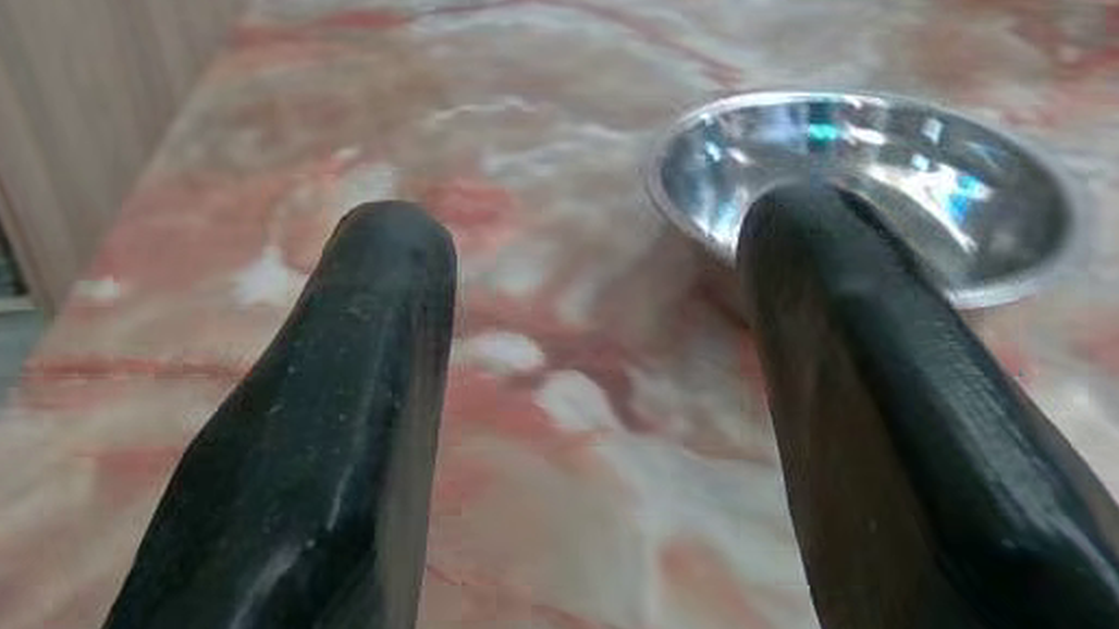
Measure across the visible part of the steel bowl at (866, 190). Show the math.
Real size ~ 13.9 cm
Endpoints: (652, 152), (1081, 229)
Apparent size = sqrt((1081 - 652)**2 + (229 - 152)**2) = 436 px
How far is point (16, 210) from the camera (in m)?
1.159
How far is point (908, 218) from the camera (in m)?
0.334
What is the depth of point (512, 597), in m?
0.223
